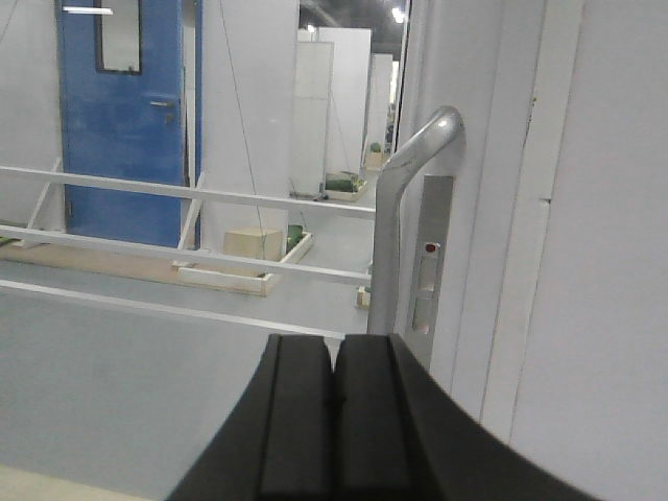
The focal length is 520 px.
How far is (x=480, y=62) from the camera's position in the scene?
442 mm

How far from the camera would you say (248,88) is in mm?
495

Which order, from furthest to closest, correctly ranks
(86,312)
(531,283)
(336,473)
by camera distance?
(86,312) → (531,283) → (336,473)

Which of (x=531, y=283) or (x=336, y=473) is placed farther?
(x=531, y=283)

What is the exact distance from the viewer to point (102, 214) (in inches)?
21.68

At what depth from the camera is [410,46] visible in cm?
45.5

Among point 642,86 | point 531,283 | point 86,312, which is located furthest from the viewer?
point 86,312

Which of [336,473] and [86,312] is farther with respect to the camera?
[86,312]

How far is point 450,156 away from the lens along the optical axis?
464 mm

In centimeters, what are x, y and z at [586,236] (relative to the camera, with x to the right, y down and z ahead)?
(23.2, 0.3, 47.3)

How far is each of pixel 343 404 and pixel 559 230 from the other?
43.8cm

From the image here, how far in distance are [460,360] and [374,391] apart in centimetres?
44.5

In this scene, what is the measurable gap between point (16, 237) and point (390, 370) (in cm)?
59.0

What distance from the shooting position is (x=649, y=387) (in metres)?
0.494

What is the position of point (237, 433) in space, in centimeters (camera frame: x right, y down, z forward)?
(-1.5, 3.3, 8.4)

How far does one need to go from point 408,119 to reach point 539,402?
0.313 meters

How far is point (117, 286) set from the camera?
56.3cm

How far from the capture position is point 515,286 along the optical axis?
49.6 centimetres

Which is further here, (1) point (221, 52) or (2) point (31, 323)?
(2) point (31, 323)

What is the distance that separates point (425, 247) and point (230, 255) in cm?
20.8

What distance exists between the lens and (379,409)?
0.092 meters

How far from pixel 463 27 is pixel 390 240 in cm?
19.1

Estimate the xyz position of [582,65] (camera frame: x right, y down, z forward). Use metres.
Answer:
(0.211, -0.141, 0.437)
